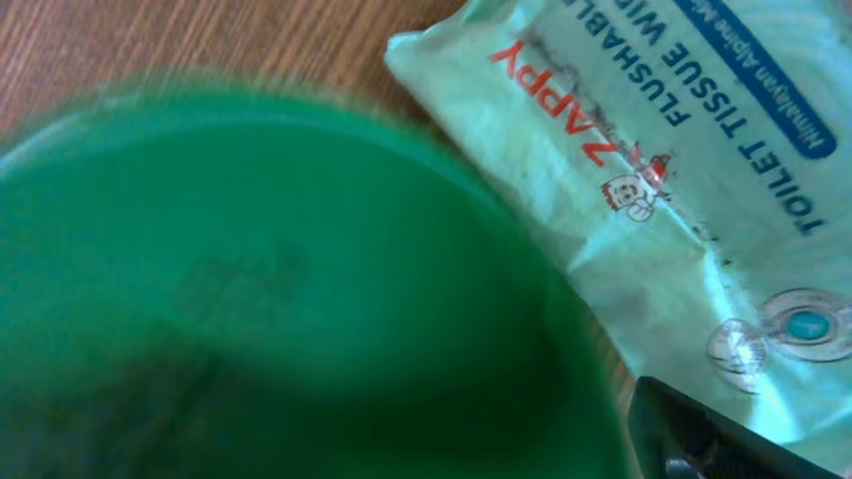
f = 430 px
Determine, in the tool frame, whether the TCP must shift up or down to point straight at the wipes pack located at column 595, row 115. You'd move up.
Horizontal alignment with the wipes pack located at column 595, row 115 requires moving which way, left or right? Right, judging by the image.
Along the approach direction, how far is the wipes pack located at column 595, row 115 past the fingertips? About 3.1 cm.
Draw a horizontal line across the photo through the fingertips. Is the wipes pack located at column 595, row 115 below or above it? The wipes pack located at column 595, row 115 appears above the fingertips in the photo.
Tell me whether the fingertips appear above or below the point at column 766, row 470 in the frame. The fingertips appear above the point at column 766, row 470 in the frame.
